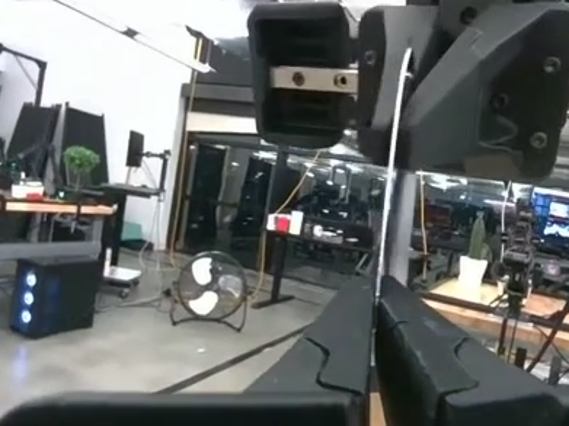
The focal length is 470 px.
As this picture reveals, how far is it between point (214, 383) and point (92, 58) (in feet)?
11.488

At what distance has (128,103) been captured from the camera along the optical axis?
5.213 m

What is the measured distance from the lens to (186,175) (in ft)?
17.833

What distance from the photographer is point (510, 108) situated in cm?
17.0

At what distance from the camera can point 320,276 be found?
5020 millimetres

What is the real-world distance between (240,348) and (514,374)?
12.982ft

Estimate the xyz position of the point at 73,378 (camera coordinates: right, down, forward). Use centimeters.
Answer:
(-131.3, 104.2, 306.0)

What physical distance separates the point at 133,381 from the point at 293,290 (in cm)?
232.2

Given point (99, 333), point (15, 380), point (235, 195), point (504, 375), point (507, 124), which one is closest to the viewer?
point (504, 375)

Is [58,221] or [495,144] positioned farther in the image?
[58,221]

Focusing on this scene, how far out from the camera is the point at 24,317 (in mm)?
3699

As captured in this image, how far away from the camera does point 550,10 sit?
154mm

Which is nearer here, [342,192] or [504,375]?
[504,375]

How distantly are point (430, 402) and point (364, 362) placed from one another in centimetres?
1.0

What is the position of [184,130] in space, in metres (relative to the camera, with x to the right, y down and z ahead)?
(-1.123, -0.941, 5.496)

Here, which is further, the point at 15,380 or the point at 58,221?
the point at 58,221

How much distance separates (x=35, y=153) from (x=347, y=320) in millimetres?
4264

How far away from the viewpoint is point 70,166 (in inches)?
152.30

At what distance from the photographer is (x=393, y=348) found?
0.079 metres

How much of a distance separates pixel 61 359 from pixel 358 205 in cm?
278.6

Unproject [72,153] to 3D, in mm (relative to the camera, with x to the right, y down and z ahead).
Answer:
(-1653, -467, 3861)

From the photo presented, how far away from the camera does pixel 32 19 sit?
455.8 cm

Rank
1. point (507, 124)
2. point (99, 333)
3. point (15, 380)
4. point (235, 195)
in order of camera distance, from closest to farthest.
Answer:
1. point (507, 124)
2. point (15, 380)
3. point (99, 333)
4. point (235, 195)
